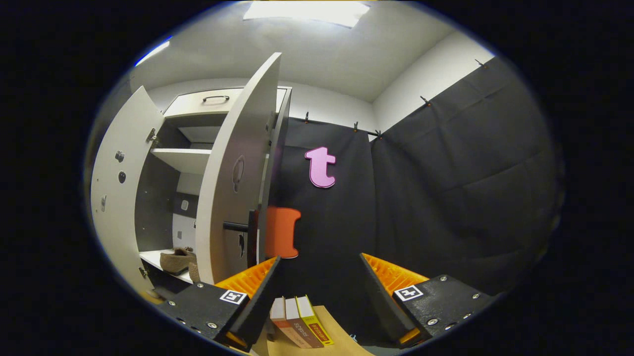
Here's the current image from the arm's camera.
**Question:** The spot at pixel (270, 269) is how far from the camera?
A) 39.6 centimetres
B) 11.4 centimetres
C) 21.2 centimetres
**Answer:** B

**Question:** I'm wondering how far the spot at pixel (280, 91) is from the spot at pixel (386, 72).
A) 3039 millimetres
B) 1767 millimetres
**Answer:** B

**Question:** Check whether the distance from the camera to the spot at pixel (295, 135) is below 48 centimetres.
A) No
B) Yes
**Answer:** A

